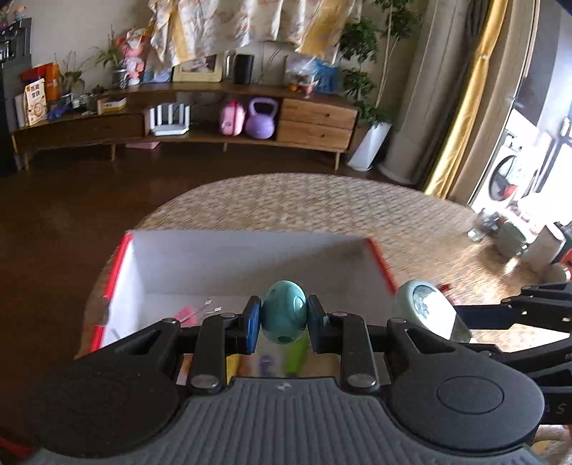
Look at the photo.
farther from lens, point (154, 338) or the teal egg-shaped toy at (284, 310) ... the teal egg-shaped toy at (284, 310)
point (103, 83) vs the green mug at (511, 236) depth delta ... 2.7 feet
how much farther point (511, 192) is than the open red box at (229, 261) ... 5.2 feet
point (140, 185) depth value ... 4.5 feet
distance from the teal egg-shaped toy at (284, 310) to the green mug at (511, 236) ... 2.3 feet
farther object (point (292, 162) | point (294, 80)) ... point (292, 162)
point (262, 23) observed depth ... 4.2 feet
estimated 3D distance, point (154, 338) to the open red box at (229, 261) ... 0.7 feet
